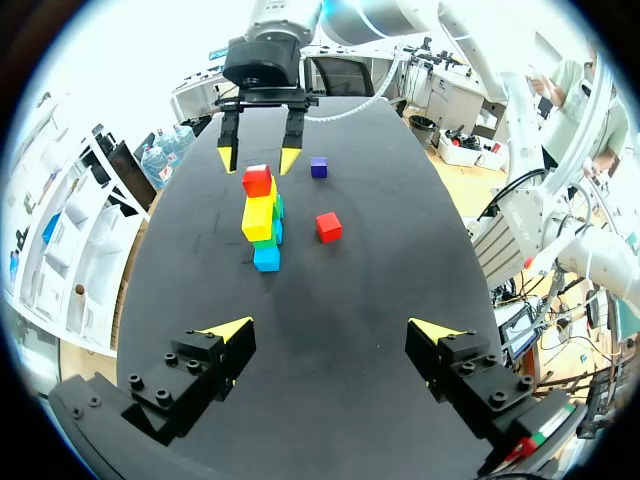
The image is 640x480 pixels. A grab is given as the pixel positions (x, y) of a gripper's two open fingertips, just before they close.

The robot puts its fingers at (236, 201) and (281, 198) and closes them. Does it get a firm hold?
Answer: Yes

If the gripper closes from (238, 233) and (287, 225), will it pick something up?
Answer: Yes

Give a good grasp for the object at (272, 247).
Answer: [[232, 202], [284, 201]]

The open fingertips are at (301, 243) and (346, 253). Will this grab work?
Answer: No

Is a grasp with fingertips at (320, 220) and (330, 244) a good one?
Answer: Yes

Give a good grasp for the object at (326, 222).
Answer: [[312, 237], [343, 225]]

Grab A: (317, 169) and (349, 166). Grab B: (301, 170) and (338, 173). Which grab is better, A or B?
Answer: B

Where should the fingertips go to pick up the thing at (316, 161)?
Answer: [[307, 171], [332, 170]]

